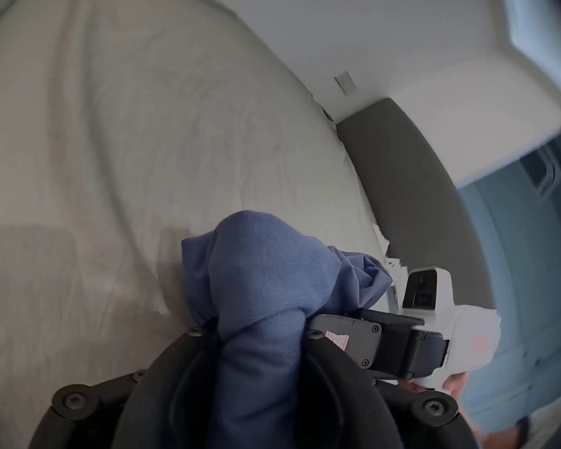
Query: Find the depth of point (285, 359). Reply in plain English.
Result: Somewhere near 2.9 in.
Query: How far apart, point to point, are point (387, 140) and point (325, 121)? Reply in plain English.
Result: About 21.7 in apart.
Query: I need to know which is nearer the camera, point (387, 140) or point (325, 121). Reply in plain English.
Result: That would be point (325, 121).
